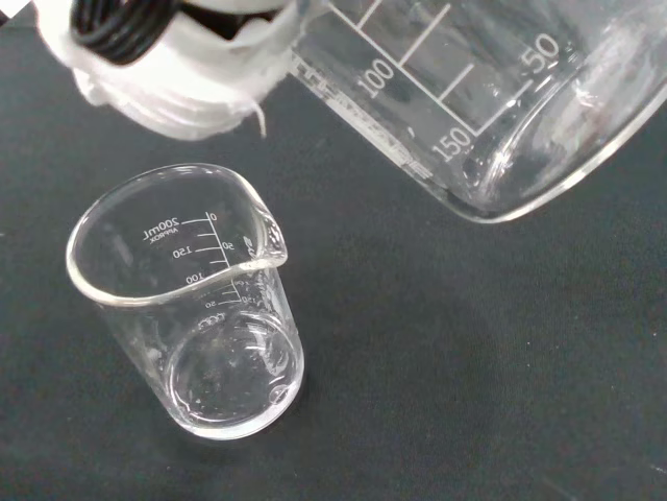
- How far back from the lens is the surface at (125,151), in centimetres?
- 41.5 centimetres
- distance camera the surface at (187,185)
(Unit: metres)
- 0.245 metres
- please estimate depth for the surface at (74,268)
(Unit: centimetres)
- 21.1 centimetres
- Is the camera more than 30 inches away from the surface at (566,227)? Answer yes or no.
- no
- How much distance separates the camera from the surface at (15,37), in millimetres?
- 546 millimetres
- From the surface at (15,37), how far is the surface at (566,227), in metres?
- 0.480 metres
